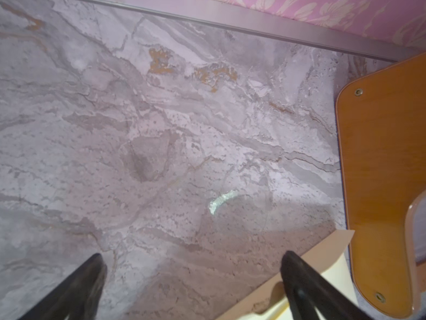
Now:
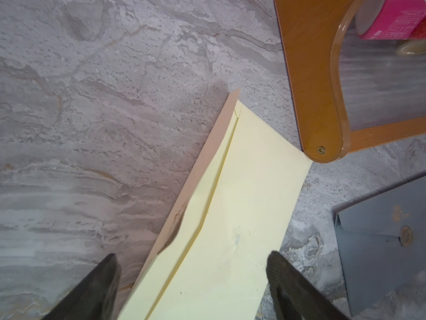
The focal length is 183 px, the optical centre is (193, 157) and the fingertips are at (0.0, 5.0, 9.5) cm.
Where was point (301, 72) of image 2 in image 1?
[361, 206]
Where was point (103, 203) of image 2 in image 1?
out of view
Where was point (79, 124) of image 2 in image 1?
[132, 282]
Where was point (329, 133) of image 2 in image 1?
[392, 286]
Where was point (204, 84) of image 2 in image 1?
[263, 218]
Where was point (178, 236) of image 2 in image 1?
out of view
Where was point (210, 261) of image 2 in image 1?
out of view
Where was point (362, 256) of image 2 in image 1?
out of view
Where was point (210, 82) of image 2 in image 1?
[269, 215]
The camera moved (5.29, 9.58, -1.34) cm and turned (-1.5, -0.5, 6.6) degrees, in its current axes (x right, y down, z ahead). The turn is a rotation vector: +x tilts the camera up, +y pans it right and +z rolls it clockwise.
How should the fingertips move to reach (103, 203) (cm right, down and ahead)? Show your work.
Same point in image 1: out of view, so can't triangulate
Depth by eye ≈ 13.1 cm
Right of the camera ≈ -6.5 cm
Down from the camera ≈ 3.1 cm
From the fingertips = (right, down, depth) - fingertips = (-6.5, 3.1, 13.1) - (0.0, 5.0, 9.5) = (-6.5, -1.9, 3.6) cm
Between the fingers? no
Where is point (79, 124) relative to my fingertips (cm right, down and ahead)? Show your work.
Same point in image 1: (132, 282)
Lens distortion: small
Without the rotation = (132, 282) rotated by (1.5, 0.5, -6.6) degrees = (149, 281)
Parallax in y = 281 - 124 = 157 px
Pixels from centre = 281 - 157 = 124 px
Depth = (focal length * move down - pixels from centre * move ahead) / parallax = (183 * 9.58 - 124 * (-1.34)) / 157 = (1753.14 - (-166.16)) / 157 = 1919.3 / 157 = 12.2 cm
Right of the camera ≈ -7.7 cm
Down from the camera ≈ -2.0 cm
From the fingertips = (right, down, depth) - fingertips = (-7.7, -2.0, 12.2) - (0.0, 5.0, 9.5) = (-7.7, -7.0, 2.7) cm
Between the fingers? no
